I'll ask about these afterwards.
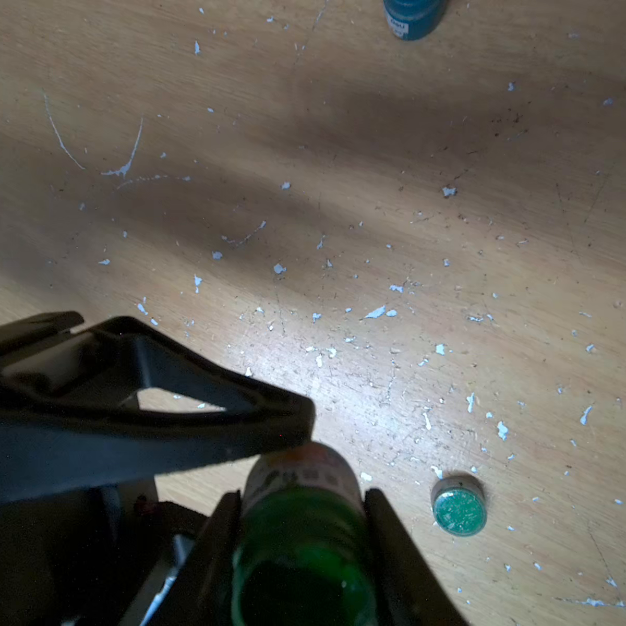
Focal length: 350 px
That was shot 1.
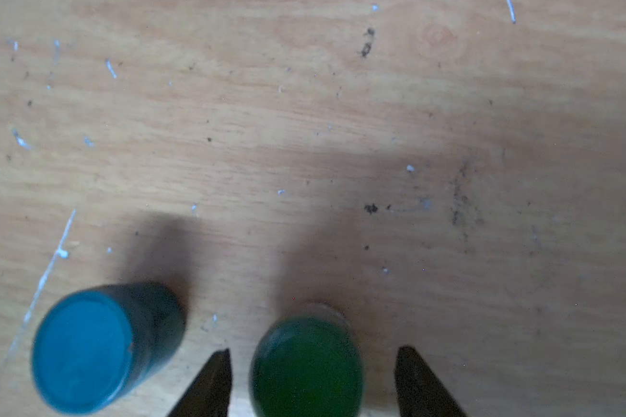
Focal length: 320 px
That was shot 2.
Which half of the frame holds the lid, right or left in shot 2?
Left.
